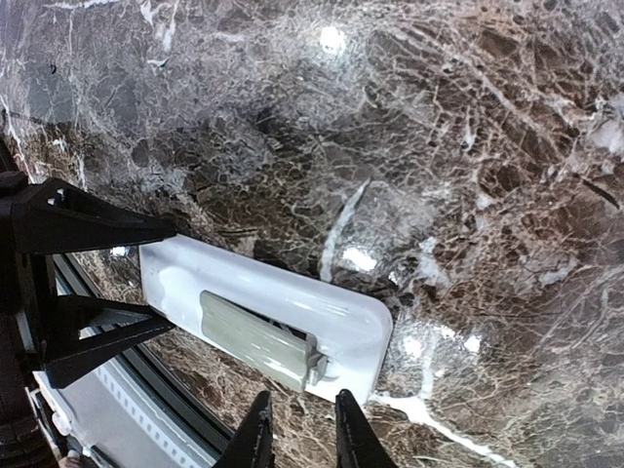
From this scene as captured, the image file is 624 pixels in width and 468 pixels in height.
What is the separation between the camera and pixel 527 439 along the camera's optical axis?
106mm

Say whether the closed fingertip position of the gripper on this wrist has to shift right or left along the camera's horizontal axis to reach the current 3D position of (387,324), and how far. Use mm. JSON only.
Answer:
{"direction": "right", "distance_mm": 30}

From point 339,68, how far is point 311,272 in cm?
8.0

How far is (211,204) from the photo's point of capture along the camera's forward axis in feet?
0.497

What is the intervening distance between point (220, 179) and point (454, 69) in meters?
0.105

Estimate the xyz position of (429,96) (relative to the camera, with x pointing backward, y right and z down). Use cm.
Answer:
(-9.8, 4.2, -4.6)

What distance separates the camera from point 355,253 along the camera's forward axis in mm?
125

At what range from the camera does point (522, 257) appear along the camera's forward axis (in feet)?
0.317

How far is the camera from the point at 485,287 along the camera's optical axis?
4.13 inches

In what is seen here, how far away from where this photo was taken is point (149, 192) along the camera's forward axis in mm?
170

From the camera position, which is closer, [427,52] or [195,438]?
[427,52]

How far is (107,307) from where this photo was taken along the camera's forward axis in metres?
0.169

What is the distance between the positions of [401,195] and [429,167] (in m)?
0.014

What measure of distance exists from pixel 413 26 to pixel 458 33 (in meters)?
0.015

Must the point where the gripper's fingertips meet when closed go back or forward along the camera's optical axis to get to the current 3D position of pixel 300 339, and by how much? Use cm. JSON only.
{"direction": "forward", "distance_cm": 2.2}

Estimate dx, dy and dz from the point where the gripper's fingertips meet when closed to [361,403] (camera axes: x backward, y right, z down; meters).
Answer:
(-0.026, 0.023, 0.014)

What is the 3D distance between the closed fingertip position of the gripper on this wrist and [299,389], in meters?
0.022

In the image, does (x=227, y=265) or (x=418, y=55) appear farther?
(x=227, y=265)

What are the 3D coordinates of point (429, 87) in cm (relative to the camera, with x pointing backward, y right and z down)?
(-9.8, 4.2, -4.9)

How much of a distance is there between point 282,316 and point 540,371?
10.5cm

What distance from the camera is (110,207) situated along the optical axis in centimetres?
14.9

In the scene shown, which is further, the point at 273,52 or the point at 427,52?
the point at 273,52

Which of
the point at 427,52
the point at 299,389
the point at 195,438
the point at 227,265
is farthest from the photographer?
the point at 195,438

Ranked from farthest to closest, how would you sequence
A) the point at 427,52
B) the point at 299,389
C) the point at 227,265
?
1. the point at 227,265
2. the point at 299,389
3. the point at 427,52

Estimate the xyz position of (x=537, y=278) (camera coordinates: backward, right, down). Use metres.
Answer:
(-0.095, 0.081, 0.015)

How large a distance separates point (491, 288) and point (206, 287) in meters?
0.113

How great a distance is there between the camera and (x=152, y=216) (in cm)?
15.9
